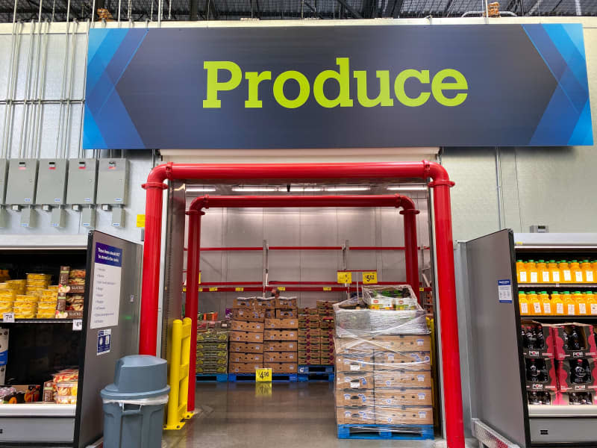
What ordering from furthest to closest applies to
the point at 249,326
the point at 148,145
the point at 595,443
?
the point at 249,326
the point at 148,145
the point at 595,443

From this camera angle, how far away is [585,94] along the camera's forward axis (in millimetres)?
5164

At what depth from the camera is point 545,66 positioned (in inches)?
205

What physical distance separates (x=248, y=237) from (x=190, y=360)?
22.1 feet

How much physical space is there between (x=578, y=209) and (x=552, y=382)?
89.4 inches

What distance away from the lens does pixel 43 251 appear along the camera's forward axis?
4.72 m

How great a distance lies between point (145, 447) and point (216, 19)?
1169 cm

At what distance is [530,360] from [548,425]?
637 millimetres

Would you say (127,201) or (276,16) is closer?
(127,201)

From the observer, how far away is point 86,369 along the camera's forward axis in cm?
369

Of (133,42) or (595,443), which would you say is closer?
(595,443)

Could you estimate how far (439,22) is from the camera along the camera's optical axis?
18.1 feet

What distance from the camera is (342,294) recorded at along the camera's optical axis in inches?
486

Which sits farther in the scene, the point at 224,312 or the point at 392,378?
the point at 224,312

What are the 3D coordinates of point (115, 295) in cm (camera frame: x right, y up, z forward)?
(-191, -74, 420)

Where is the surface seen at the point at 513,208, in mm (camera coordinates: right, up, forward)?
(2771, 198, 5195)

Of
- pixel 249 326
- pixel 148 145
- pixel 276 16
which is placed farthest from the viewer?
pixel 276 16

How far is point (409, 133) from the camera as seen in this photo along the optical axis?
515cm

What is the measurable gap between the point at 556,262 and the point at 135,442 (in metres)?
4.86

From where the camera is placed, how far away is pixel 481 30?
531 cm

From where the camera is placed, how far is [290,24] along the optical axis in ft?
18.6

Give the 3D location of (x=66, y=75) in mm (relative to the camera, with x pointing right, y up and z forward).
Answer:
(-3212, 2047, 5559)

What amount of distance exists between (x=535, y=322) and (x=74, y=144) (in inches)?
243
